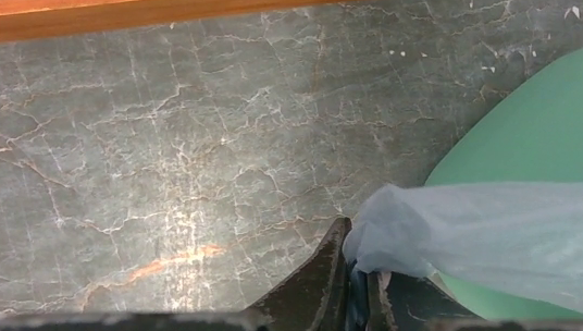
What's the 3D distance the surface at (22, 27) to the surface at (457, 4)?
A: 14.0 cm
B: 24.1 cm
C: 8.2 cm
B
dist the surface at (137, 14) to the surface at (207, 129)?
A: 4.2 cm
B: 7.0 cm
B
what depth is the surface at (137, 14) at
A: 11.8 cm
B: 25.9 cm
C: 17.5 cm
B
